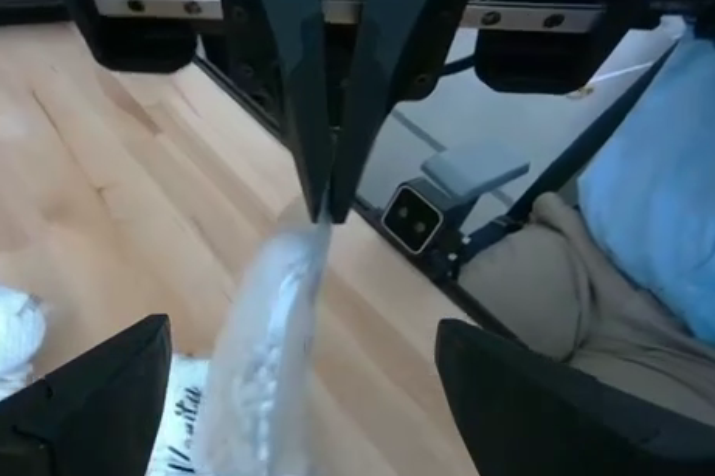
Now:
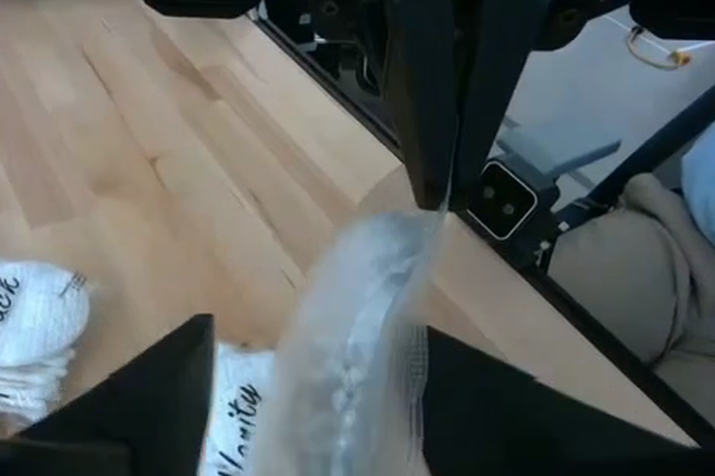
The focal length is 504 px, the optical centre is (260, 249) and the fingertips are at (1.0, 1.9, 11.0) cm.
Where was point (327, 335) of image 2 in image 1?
[252, 325]
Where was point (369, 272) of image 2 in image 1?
[281, 274]
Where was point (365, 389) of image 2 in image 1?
[281, 363]
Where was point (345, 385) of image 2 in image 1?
[267, 361]
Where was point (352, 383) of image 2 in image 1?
[273, 358]
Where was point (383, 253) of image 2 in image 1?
[291, 259]
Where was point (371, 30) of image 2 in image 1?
[273, 89]
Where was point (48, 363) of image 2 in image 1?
[8, 377]
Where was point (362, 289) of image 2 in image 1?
[276, 287]
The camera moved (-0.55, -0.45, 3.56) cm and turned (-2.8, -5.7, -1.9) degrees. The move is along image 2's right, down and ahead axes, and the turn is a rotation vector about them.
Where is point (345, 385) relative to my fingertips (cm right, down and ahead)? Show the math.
In image 1: (267, 361)
Lens distortion: small
Corrected for the turn = (267, 361) rotated by (2.8, 5.7, 1.9) degrees = (314, 337)
Parallax in y = 337 - 385 = -48 px
Pixels from centre = 337 - 249 = 88 px
Depth = (focal length · move down - pixels from centre · move ahead) / parallax = (504 · (-0.45) - 88 · 3.56) / (-48) = (-226.8 - 313.28) / (-48) = -540.08 / (-48) = 11.3 cm
Right of the camera = (x - centre x) · depth / focal length = (345 - 260) · 11.3 / 504 = 1.9 cm
Down from the camera = (y - centre y) · depth / focal length = (385 - 249) · 11.3 / 504 = 3.0 cm
From the fingertips = (right, down, depth) - fingertips = (1.9, 3.0, 11.3) - (1.0, 1.9, 11.0) = (0.9, 1.1, 0.3) cm
Would closing now pinch that exact spot? maybe
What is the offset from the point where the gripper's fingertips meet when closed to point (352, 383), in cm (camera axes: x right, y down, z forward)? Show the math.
In image 1: (273, 358)
Lens distortion: small
Corrected for the turn = (273, 358) rotated by (2.8, 5.7, 1.9) degrees = (320, 334)
Parallax in y = 334 - 383 = -49 px
Pixels from centre = 334 - 249 = 85 px
Depth = (focal length · move down - pixels from centre · move ahead) / parallax = (504 · (-0.45) - 85 · 3.56) / (-49) = (-226.8 - 302.6) / (-49) = -529.4 / (-49) = 10.8 cm
Right of the camera = (x - centre x) · depth / focal length = (352 - 260) · 10.8 / 504 = 2.0 cm
Down from the camera = (y - centre y) · depth / focal length = (383 - 249) · 10.8 / 504 = 2.9 cm
From the fingertips = (right, down, depth) - fingertips = (2.0, 2.9, 10.8) - (1.0, 1.9, 11.0) = (1.0, 1.0, -0.2) cm
Would closing now pinch that exact spot? yes
